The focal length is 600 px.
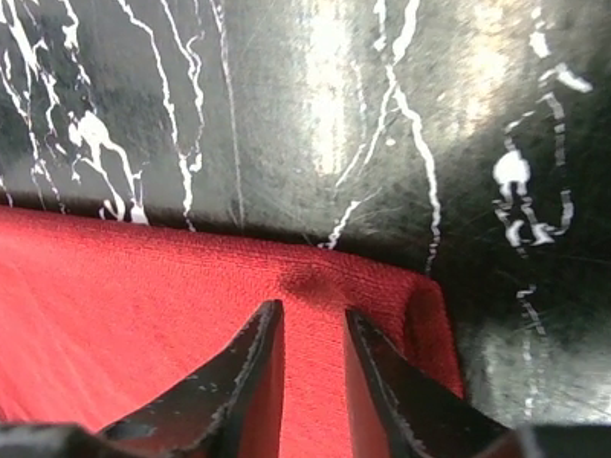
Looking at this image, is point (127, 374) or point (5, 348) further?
point (5, 348)

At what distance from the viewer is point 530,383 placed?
125 mm

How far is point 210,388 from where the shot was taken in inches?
3.57

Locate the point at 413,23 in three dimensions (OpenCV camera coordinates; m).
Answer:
(0.018, -0.035, 0.102)

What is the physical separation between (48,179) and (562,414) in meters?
0.195

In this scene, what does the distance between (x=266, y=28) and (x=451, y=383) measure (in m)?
0.089

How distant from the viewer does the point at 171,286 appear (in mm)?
197

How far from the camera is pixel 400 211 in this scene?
0.125 metres

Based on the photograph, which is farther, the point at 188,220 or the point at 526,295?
the point at 188,220

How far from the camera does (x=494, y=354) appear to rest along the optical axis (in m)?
0.128

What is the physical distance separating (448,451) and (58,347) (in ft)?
1.063

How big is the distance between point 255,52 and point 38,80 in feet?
0.337

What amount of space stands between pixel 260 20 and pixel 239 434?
8.5cm

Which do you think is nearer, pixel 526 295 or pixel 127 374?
pixel 526 295

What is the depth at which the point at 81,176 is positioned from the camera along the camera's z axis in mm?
211

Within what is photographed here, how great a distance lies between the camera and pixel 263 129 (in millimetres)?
139

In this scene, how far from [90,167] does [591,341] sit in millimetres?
162

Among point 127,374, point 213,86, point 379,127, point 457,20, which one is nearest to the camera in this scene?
point 457,20

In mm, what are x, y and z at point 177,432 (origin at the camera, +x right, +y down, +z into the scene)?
(-15, 24, 71)

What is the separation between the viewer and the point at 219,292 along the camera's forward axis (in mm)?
180

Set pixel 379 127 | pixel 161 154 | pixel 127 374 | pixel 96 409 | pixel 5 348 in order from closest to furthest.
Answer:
pixel 379 127, pixel 161 154, pixel 127 374, pixel 96 409, pixel 5 348

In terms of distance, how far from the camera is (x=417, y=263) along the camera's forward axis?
5.08 inches

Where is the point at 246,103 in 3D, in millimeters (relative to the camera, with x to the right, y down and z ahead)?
(-13, -29, 138)
